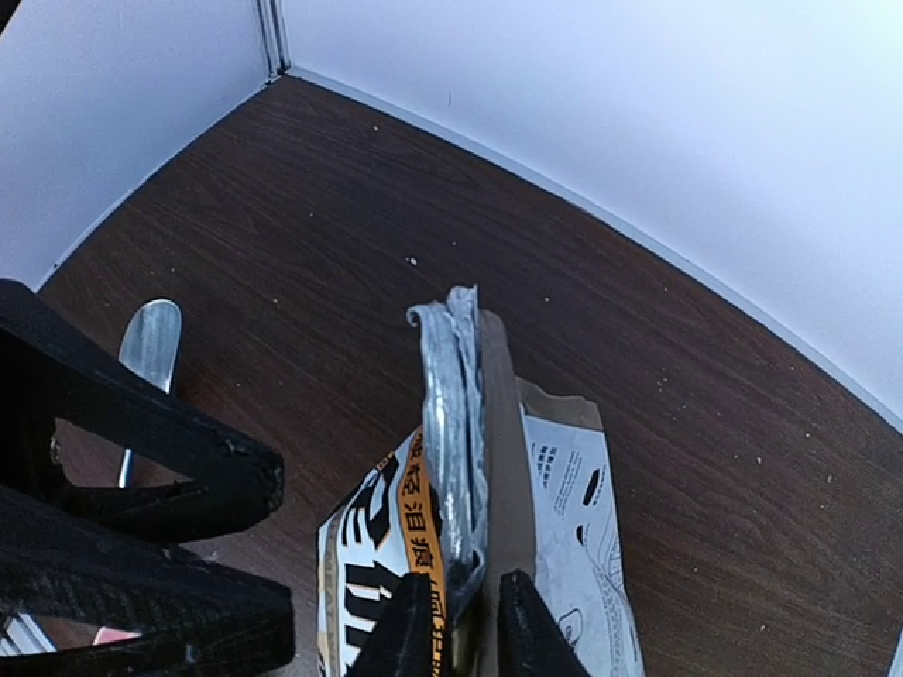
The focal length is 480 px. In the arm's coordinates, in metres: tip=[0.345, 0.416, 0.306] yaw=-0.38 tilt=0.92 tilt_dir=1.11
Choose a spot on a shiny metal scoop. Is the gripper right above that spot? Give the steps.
Shiny metal scoop: pixel (148, 351)
Spot straight below the gripper: (466, 591)
Offset right in the image: about -0.245 m
Offset up in the image: about 0.163 m
Image right, in the arm's axes = (cos(yaw), sin(yaw)) = (cos(-0.38), sin(-0.38)) = (0.929, -0.371)
Image up, in the arm's axes = (-sin(yaw), cos(yaw)) = (0.371, 0.929)
Move = offset right * image right + offset up * image up = -0.245 * (0.929, -0.371) + 0.163 * (0.371, 0.929) = (-0.167, 0.242) m
Target = tip + move = (0.345, 0.416) + (-0.167, 0.242) = (0.178, 0.658) m
Length of the move = sqrt((-0.167)^2 + 0.242^2) = 0.294 m
Lined up (within 0.02 m)? 0.294 >= 0.02, so no
